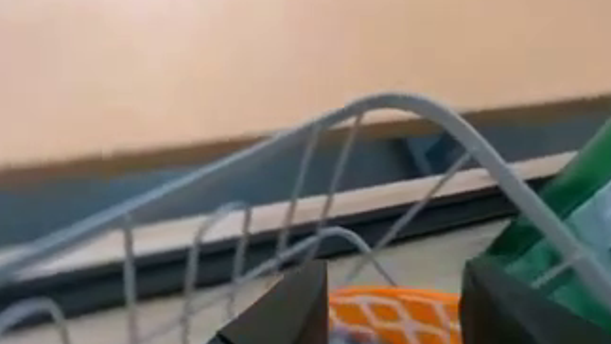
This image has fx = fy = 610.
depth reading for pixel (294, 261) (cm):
35.0
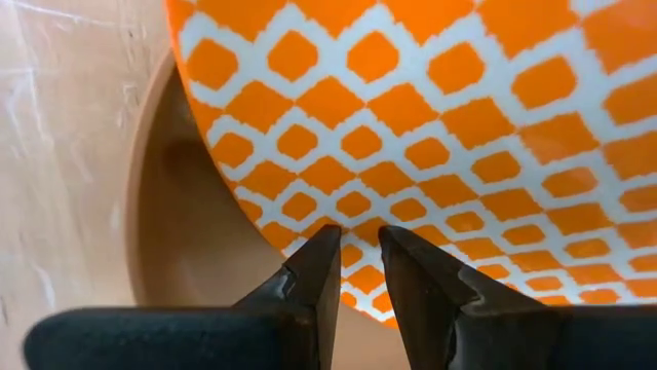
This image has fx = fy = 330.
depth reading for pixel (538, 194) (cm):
9.1
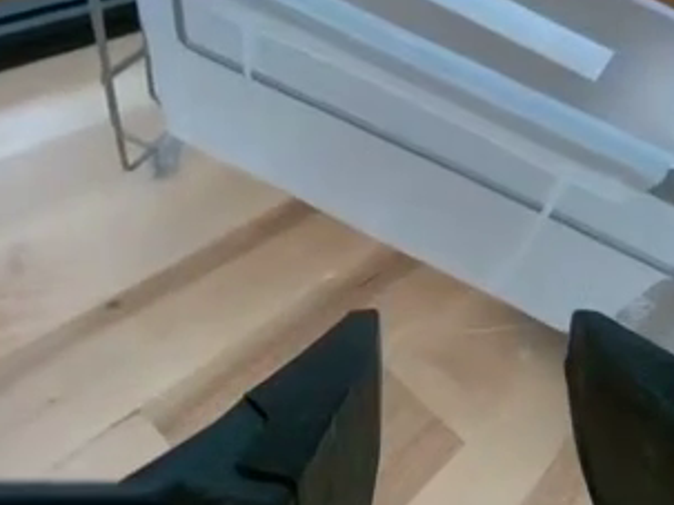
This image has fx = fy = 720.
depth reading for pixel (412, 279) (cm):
32.1
